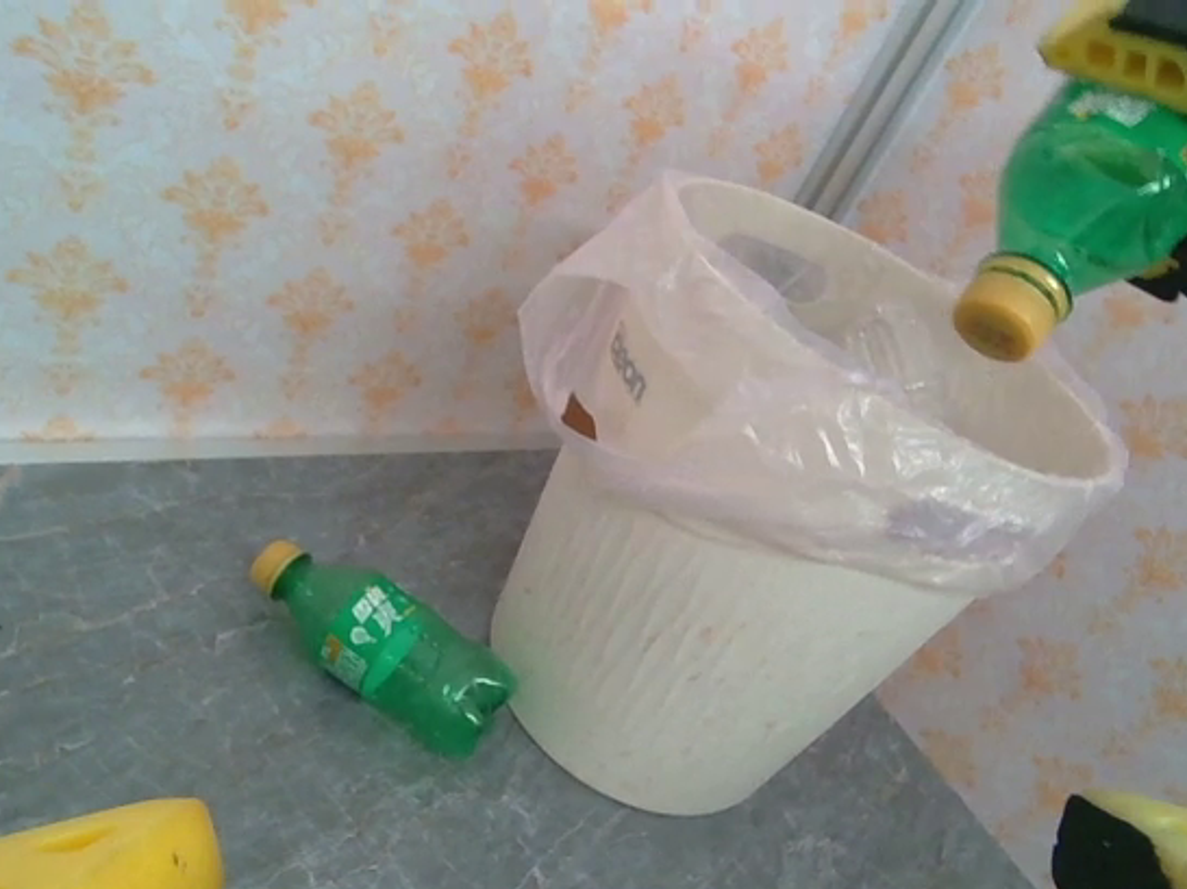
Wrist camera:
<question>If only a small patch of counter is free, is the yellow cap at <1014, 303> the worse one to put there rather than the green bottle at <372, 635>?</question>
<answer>No</answer>
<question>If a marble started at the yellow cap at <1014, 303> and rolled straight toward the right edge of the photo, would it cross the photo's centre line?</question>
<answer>No</answer>
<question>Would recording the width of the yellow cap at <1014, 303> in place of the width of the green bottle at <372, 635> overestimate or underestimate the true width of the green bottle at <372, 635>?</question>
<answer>Underestimate</answer>
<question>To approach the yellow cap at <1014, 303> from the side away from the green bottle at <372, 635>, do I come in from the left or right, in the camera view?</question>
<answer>Right</answer>
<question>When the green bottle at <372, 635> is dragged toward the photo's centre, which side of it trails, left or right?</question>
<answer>Left</answer>
